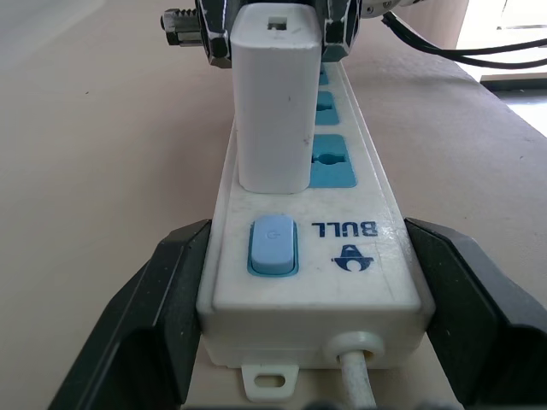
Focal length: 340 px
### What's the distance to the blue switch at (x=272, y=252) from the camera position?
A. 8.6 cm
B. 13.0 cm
A

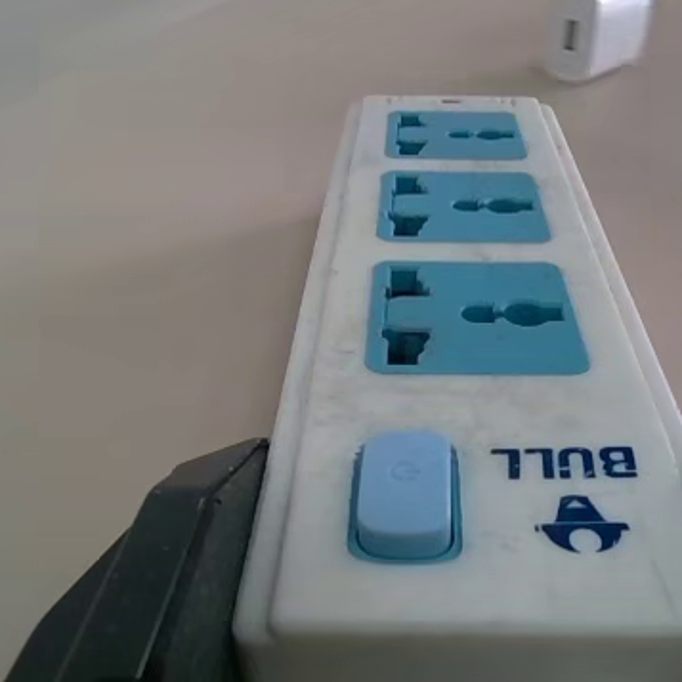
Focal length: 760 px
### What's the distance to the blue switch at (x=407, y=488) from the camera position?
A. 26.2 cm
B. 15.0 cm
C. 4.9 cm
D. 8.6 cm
D

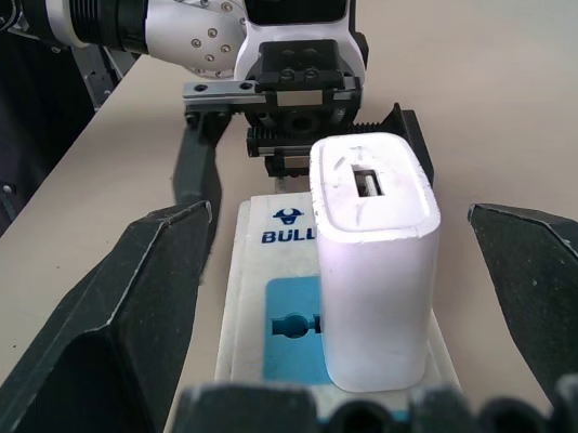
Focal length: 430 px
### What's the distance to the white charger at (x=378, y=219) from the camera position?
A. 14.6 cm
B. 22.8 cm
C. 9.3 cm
C

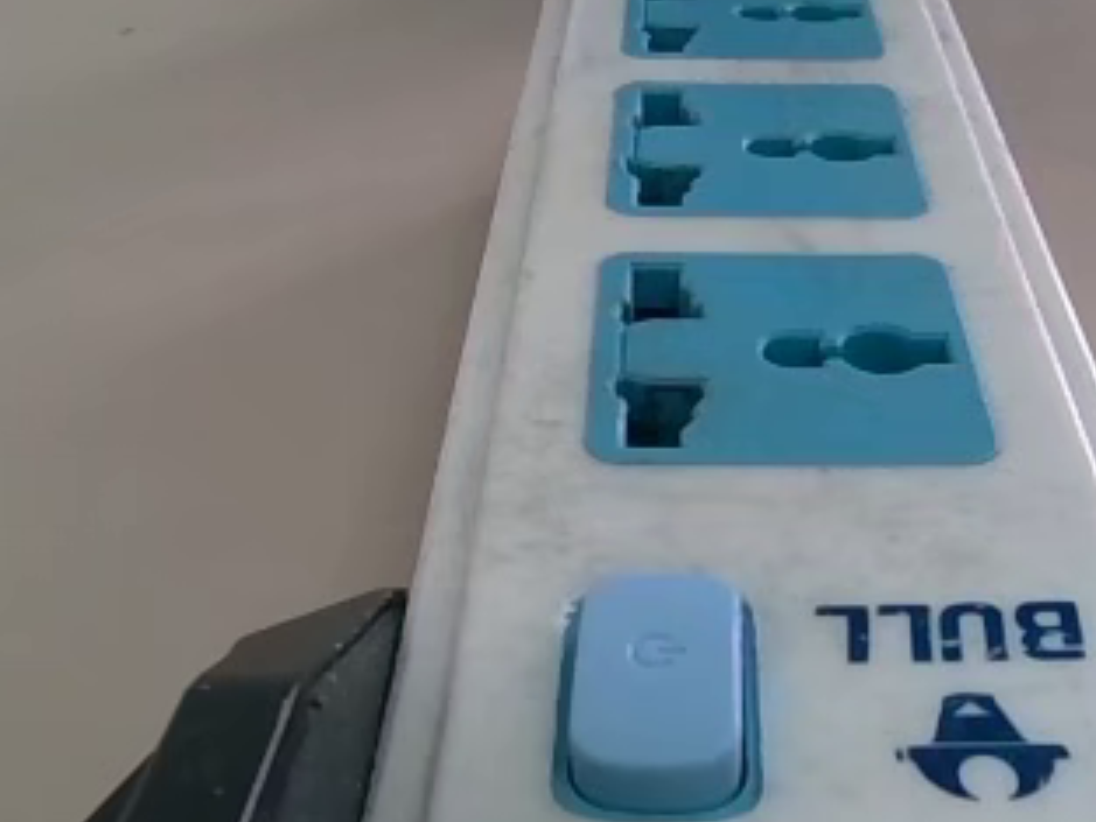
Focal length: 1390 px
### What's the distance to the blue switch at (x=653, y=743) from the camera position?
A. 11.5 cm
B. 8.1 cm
B

